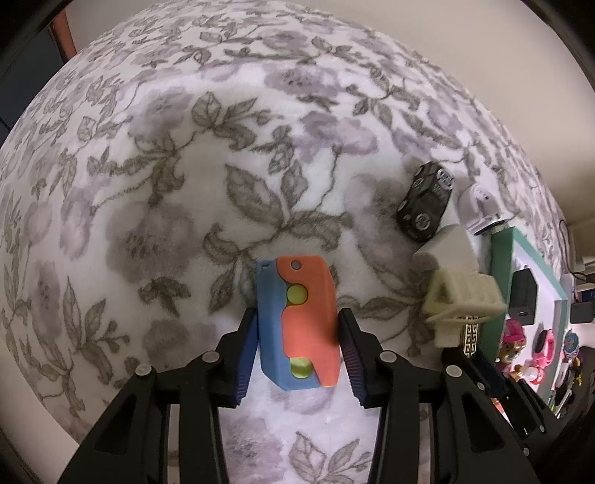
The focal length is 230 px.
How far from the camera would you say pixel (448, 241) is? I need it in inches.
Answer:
about 5.2 inches
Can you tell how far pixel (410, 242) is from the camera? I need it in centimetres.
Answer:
about 15.5 centimetres
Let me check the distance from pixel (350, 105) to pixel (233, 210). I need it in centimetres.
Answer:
about 14.5 centimetres
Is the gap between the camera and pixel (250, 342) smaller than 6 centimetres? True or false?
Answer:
false
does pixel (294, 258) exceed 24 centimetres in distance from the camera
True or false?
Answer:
false
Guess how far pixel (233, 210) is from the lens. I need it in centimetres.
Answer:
about 13.8 centimetres
